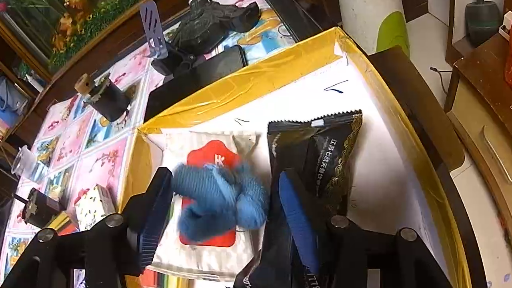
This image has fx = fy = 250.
1. How far back from the lens is the black pouch? Roughly is fine. Answer in a sentence.
The black pouch sits about 144 mm away.
2. From this vantage point, how far off is the white stool? Roughly is fine. Tell me briefly.
786 mm, roughly.
3. Determine the physical width of the blue cloth. Roughly is fine. Tell me briefly.
45 mm
4. How far apart are the white stool at (x=368, y=8) and the blue cloth at (x=221, y=200) in real space, point to point? Roughly is fine. Tell me briefly.
Looks like 973 mm.
5. Could you estimate how far the blue cloth is from the camera? Roughly is fine. Tell me briefly.
About 131 mm from the camera.
